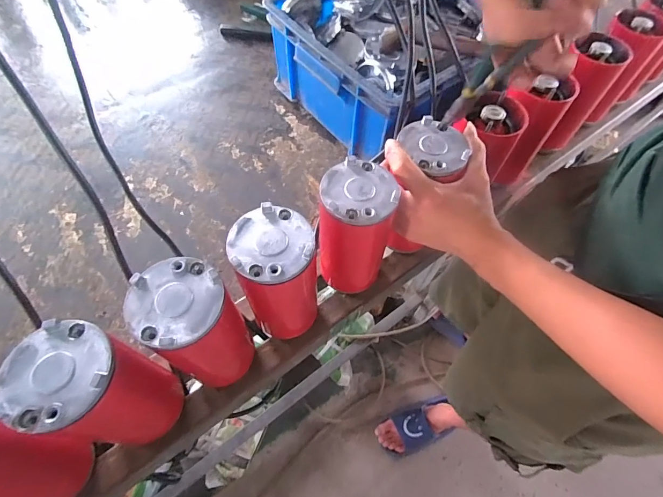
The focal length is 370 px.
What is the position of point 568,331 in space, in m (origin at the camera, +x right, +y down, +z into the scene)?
(0.200, 0.069, 0.307)

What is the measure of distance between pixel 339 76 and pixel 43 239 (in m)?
0.46

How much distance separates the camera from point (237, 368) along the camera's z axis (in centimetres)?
42.0

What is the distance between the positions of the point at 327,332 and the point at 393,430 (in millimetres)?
794

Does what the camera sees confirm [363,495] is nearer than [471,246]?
No

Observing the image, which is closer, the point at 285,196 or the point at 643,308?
the point at 643,308

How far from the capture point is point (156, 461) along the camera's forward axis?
1.310 ft

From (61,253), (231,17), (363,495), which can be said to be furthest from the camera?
(363,495)

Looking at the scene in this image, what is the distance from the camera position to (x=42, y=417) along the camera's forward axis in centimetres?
24.2

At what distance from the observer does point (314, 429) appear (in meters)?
1.12

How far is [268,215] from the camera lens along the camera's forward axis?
330mm

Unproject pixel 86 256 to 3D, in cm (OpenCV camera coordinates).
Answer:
(-33.0, 1.1, 49.1)

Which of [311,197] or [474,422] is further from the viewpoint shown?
[474,422]

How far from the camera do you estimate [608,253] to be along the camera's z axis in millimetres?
343

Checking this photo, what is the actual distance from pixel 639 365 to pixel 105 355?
0.39m

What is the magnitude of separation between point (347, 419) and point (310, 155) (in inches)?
34.59

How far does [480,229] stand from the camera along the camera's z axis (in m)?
0.37

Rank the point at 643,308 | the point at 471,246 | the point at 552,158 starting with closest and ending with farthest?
the point at 643,308
the point at 471,246
the point at 552,158

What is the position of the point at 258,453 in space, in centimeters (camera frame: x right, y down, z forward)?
(-21.5, 60.6, 107.9)

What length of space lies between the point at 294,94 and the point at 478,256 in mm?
440

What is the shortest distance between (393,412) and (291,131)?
92.5cm

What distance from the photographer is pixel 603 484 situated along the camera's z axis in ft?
3.50

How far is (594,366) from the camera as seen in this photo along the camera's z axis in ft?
0.95
